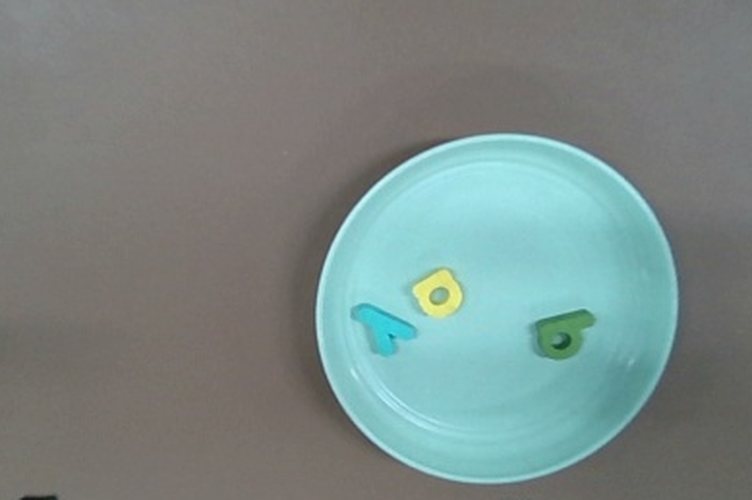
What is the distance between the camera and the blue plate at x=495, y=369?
43.7 cm
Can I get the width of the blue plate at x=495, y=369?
19.6 cm
